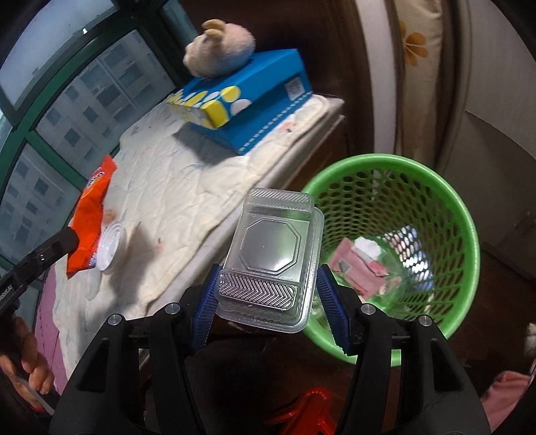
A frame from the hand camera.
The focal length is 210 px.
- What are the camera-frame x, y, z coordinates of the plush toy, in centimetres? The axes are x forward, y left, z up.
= (18.5, 5.5, 20.3)
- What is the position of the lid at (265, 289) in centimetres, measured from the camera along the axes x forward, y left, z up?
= (9.8, 0.2, -3.6)
